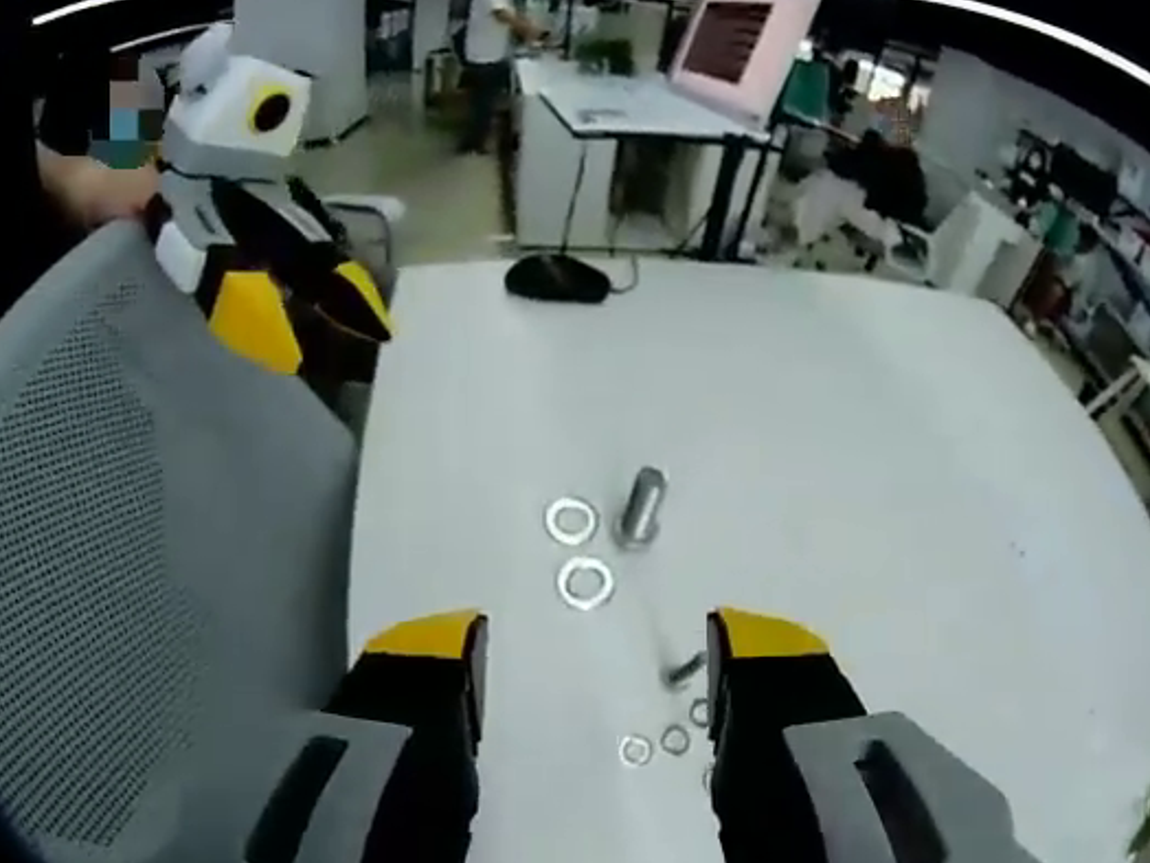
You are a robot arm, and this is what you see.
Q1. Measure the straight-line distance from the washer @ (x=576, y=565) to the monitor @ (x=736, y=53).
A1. 701 millimetres.

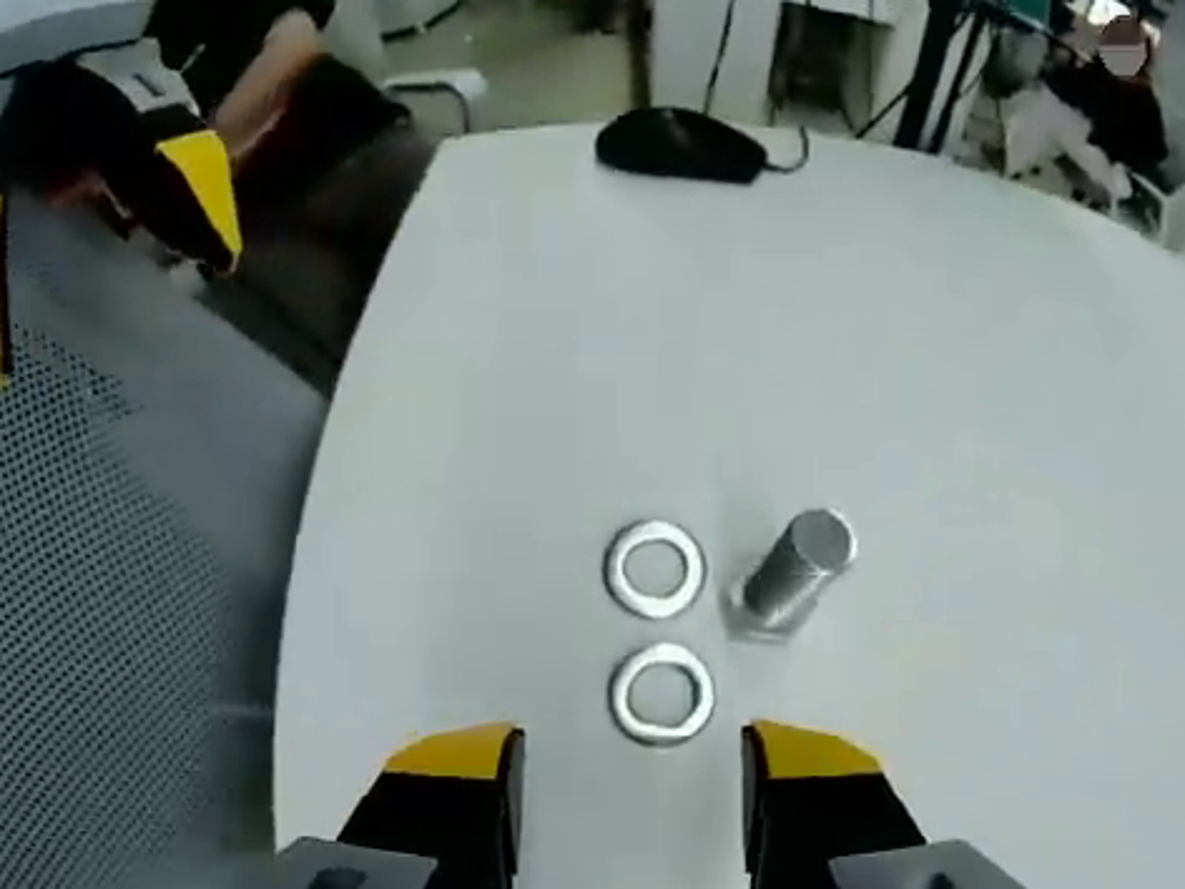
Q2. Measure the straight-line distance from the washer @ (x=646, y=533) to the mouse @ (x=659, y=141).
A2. 256 millimetres.

